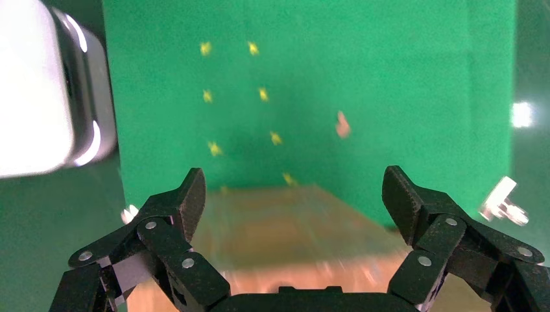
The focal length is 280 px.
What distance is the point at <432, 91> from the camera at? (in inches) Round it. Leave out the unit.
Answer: 15
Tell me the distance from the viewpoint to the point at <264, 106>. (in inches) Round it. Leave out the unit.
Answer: 15
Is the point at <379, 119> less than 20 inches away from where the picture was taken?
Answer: Yes.
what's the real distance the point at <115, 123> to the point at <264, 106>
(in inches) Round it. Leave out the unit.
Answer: 8
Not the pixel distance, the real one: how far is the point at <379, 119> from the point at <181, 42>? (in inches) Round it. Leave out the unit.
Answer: 11
